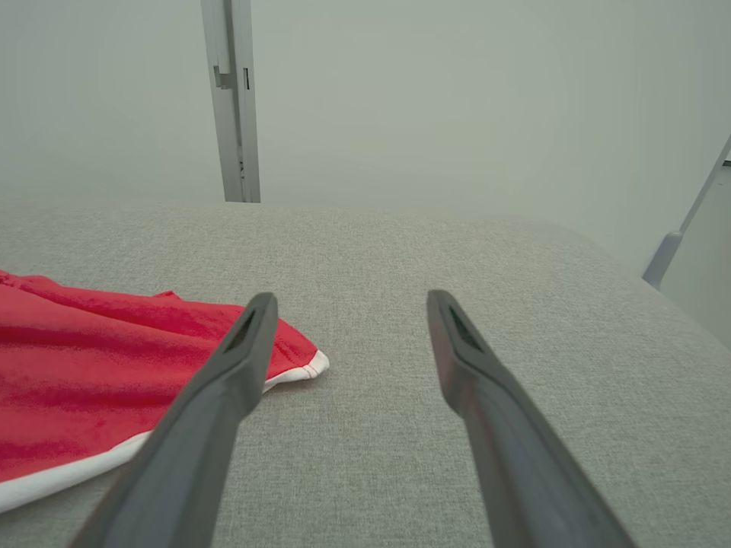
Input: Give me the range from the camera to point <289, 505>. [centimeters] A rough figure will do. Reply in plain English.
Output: 18 cm.
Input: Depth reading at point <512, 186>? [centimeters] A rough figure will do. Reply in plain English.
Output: 81 cm, roughly.
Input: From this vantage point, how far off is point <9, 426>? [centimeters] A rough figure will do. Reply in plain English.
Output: 17 cm.
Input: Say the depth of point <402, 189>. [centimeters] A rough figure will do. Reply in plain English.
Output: Depth: 80 cm.
